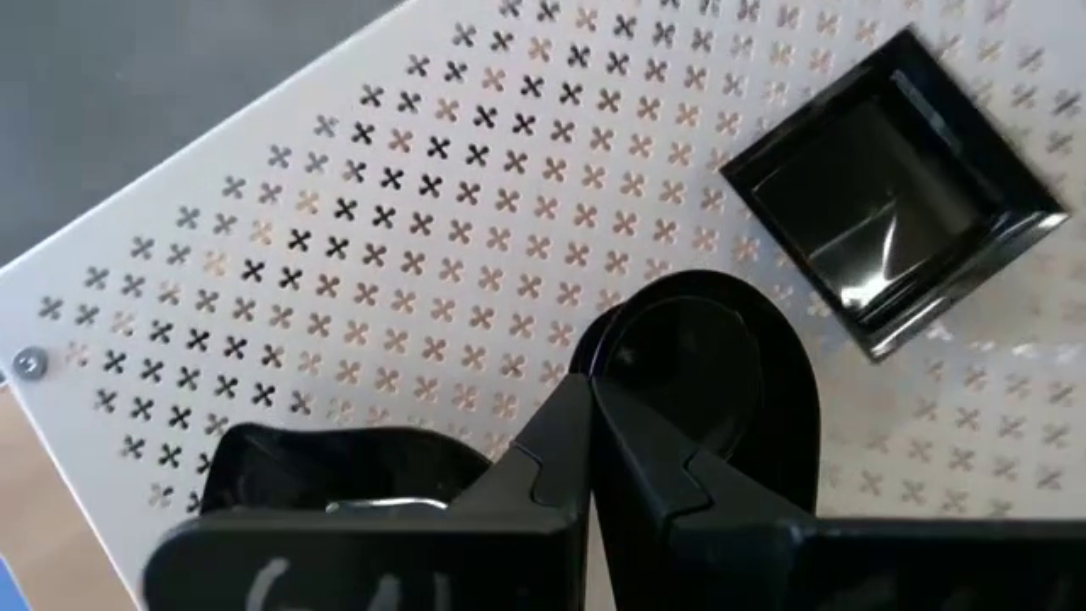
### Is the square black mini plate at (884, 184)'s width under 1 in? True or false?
false

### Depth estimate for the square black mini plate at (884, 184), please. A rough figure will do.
15 cm

